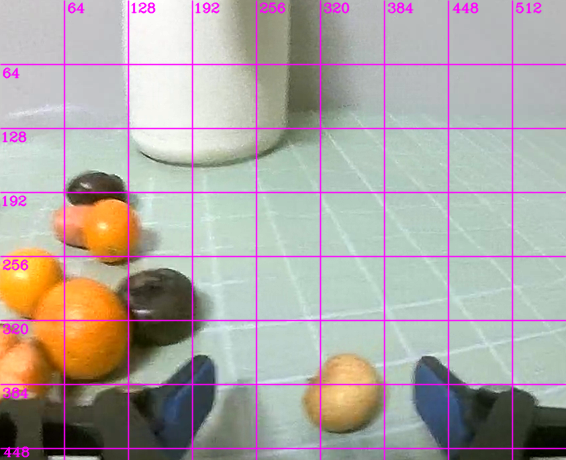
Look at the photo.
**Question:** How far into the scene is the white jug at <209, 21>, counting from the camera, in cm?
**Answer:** 31.1 cm

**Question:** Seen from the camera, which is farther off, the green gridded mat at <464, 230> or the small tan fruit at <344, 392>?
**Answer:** the green gridded mat

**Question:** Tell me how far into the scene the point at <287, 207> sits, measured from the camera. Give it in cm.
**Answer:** 31.3 cm

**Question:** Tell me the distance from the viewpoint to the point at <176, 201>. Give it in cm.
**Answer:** 31.8 cm

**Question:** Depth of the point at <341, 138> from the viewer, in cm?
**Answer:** 42.5 cm

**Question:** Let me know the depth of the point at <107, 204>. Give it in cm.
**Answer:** 25.1 cm

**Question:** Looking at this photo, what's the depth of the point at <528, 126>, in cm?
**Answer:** 49.4 cm

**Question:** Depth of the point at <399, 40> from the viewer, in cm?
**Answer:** 49.7 cm

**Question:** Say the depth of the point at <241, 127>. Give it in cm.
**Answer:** 35.8 cm

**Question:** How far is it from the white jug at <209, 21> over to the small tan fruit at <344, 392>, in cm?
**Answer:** 25.6 cm

